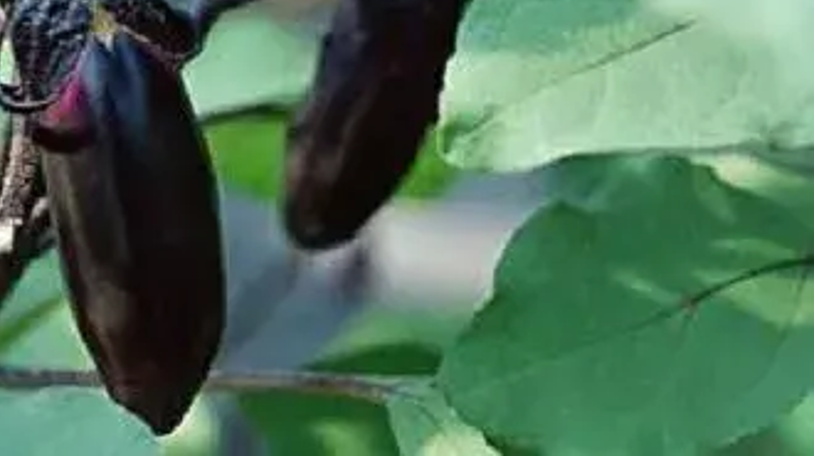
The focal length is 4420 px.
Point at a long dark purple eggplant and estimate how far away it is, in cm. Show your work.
Location: (136, 228)
Opposite edges: (112, 30), (166, 430)
Size in pixels = √((166 - 112)² + (430 - 30)²) = 404 px
True size ≈ 6.8 cm
Distance = focal length × true size / size in pixels = 4420 × 6.8 / 404 = 74.4 cm
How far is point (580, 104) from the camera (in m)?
0.762
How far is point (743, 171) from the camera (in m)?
0.877
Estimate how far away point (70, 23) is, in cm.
72.8
